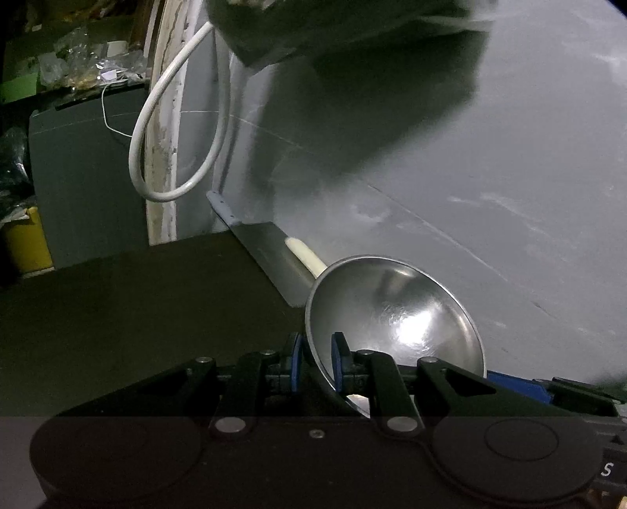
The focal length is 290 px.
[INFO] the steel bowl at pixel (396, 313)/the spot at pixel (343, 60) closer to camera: steel bowl at pixel (396, 313)
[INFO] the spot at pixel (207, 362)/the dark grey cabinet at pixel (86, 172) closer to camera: spot at pixel (207, 362)
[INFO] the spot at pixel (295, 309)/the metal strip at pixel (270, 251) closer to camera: spot at pixel (295, 309)
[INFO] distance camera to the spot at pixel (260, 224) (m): 0.451
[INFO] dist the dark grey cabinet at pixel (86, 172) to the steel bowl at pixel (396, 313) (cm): 96.6
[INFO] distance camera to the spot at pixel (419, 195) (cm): 26.9
